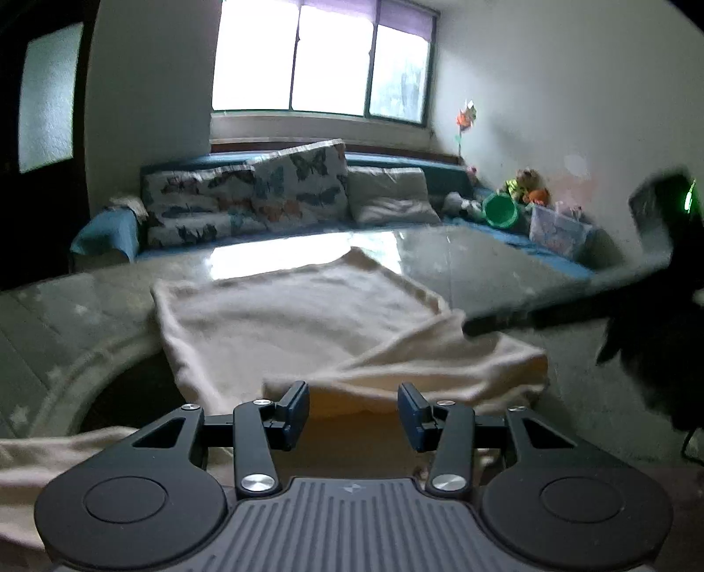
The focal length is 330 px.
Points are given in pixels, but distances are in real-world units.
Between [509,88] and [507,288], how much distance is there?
2432 millimetres

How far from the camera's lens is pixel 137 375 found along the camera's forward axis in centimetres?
22.9

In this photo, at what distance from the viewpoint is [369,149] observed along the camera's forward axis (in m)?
2.299

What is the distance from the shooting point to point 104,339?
25.7 centimetres

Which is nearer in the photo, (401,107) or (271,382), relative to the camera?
(271,382)

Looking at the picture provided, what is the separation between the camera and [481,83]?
210.6 cm

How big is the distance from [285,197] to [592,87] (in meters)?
2.114

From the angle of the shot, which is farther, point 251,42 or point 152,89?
point 251,42

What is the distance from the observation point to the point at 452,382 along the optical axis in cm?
23.0

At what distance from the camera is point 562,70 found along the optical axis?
1.439 m

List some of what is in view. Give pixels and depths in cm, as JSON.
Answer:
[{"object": "blue sofa", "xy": [106, 229], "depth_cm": 93.7}, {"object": "grey-green quilted star-print table cover", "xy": [506, 273], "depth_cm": 49.1}, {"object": "cream-coloured soft knit garment", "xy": [308, 321], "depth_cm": 31.6}]

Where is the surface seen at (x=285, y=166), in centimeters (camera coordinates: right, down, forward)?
(-36.2, -77.7, 163.9)

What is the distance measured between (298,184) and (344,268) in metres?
1.437

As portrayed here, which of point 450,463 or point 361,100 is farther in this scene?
point 361,100

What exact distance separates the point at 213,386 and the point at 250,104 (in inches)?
103.84

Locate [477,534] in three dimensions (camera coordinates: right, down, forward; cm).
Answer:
(2.2, 3.9, 4.4)

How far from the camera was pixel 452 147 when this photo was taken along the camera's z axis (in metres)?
2.608

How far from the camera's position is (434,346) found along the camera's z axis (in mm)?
282
